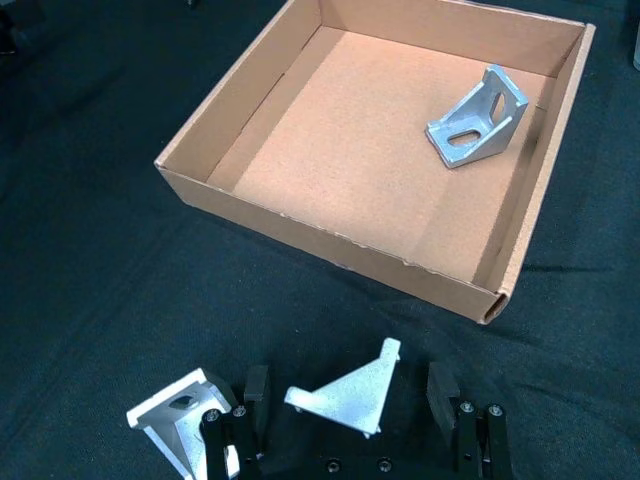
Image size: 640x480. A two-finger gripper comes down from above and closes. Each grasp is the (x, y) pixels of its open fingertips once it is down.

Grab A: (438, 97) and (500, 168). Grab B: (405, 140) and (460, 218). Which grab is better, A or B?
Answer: A

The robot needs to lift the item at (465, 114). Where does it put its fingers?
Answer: [[463, 79], [502, 180]]

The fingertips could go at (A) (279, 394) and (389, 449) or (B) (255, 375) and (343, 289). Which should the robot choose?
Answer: A

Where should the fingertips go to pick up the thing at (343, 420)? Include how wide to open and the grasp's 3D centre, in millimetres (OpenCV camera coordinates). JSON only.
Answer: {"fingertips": [[268, 398], [422, 362]], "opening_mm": 76, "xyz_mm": [13, 67, 189]}

